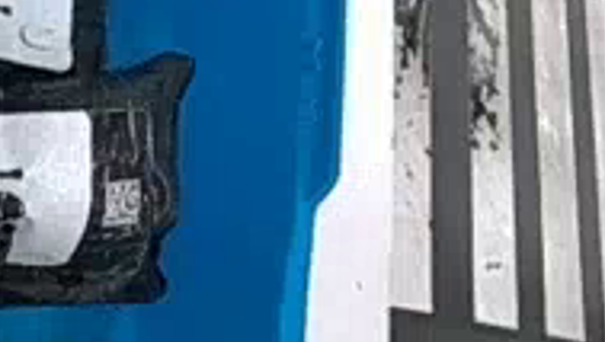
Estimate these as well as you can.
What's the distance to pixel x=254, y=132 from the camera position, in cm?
approx. 25.7 cm

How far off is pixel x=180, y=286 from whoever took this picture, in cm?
approx. 24.9 cm

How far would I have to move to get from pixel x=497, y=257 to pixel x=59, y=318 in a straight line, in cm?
approx. 252.0 cm

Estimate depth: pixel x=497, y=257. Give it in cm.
approx. 261.2 cm

